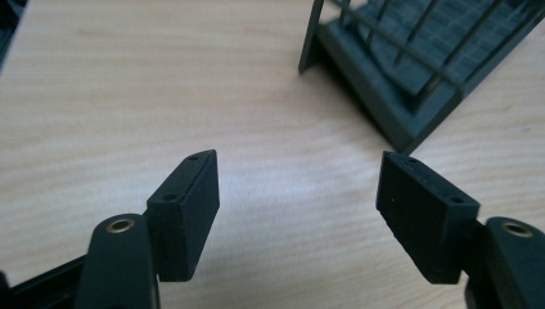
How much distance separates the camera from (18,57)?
0.572 feet

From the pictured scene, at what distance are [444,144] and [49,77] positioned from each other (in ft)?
0.842

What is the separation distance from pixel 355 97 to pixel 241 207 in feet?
0.374

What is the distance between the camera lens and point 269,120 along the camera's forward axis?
177 mm

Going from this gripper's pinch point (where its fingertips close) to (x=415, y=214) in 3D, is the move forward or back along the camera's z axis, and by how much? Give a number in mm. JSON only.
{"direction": "back", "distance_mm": 34}

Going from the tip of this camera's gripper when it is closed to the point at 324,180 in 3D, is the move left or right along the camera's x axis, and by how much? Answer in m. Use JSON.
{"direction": "right", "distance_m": 0.020}

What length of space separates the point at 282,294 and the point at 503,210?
0.471ft

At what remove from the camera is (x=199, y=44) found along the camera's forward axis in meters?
0.203

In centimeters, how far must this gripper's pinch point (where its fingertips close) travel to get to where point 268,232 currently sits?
4.4

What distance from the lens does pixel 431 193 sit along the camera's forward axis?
7.3cm

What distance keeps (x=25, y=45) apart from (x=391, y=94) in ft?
0.771

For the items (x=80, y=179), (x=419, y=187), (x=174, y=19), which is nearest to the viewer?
(x=419, y=187)

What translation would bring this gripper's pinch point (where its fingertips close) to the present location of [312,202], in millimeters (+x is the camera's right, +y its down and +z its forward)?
(13, 19, 40)

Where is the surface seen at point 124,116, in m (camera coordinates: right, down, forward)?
(-0.087, -0.022, 0.163)

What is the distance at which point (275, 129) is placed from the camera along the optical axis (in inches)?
6.85

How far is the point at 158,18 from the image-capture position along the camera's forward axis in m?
0.211

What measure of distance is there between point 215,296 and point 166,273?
6.3cm

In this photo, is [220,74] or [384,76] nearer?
[384,76]

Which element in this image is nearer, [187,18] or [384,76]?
[384,76]

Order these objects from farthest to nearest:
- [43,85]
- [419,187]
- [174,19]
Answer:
[174,19] > [43,85] > [419,187]

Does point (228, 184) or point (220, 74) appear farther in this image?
point (220, 74)

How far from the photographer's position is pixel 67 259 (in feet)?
0.404

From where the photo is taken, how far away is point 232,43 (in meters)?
0.209

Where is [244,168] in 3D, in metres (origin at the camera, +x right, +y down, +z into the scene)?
(-0.016, 0.007, 0.158)

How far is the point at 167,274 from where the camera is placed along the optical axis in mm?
71

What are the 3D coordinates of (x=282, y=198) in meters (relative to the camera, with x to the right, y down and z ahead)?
(0.005, 0.024, 0.152)

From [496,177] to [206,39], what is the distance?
22.1cm
